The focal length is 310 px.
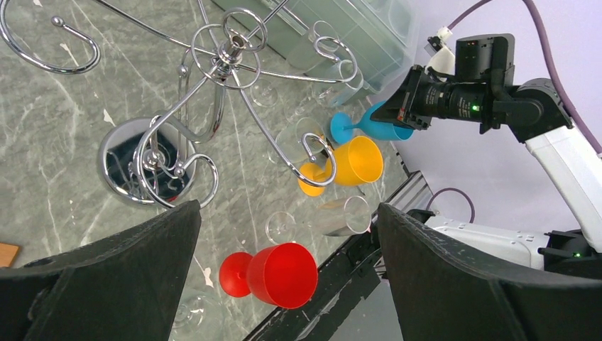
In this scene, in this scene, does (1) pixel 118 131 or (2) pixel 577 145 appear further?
(1) pixel 118 131

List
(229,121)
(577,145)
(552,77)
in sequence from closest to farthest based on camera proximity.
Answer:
(577,145) < (552,77) < (229,121)

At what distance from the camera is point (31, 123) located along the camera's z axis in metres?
0.41

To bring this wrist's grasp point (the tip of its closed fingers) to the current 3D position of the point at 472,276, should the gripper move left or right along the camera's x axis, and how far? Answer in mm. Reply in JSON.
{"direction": "right", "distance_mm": 44}

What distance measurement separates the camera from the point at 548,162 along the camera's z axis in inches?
16.08

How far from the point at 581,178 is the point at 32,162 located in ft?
2.38

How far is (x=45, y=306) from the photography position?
0.06m

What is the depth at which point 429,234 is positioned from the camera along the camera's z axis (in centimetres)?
10.2

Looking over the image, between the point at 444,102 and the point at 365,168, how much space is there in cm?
16.7

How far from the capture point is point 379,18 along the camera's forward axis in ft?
1.89

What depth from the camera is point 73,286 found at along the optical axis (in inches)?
2.65

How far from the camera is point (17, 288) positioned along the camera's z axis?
5.4 cm

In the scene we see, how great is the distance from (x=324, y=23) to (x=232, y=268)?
0.48 meters

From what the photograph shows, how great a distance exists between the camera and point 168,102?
20.86 inches

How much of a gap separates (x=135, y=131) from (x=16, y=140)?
0.14 m

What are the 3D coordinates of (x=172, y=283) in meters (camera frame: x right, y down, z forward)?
(-0.050, 0.043, 0.119)

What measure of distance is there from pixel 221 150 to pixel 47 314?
20.36 inches

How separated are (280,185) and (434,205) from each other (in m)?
0.53

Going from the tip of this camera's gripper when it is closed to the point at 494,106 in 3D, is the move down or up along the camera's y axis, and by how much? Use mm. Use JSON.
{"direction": "up", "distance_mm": 108}

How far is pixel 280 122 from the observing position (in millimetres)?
658

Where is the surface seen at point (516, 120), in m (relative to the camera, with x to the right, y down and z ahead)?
(0.288, -0.069, 0.404)

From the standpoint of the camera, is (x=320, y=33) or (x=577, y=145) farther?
(x=320, y=33)

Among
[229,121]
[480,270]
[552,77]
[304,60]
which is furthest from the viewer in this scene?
[304,60]

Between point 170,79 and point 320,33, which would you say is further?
point 320,33

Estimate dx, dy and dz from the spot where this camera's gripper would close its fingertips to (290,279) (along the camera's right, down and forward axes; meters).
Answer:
(-0.007, 0.126, 0.261)

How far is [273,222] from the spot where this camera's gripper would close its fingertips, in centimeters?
45.2

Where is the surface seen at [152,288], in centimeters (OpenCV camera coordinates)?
(-5.0, 3.9, 10.3)
